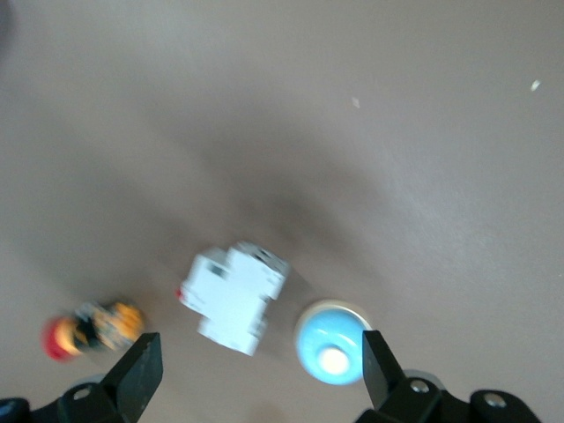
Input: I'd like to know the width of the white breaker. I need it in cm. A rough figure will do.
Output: About 7 cm.
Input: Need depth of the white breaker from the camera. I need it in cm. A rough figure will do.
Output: About 26 cm.
